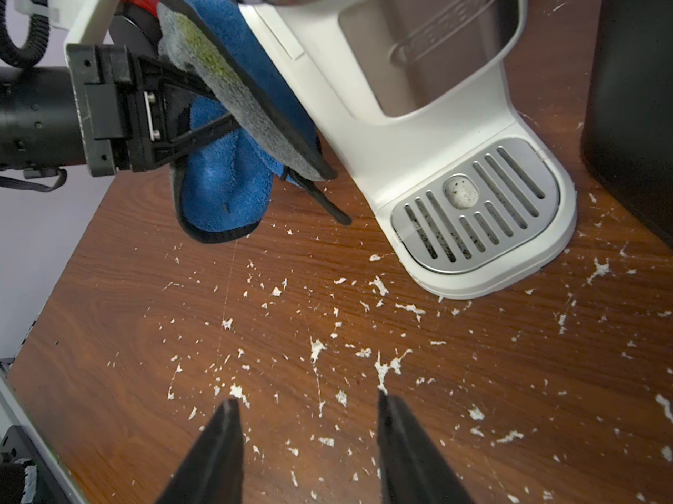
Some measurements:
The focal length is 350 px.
With an aperture of 10 centimeters, is the gripper wide enough for the drip tray seen at column 490, row 204?
Options: No | Yes

Yes

Which horizontal direction should the drip tray seen at column 490, row 204 be moved so that it is in the centre of the image, not off to one side?
Options: left | right

left

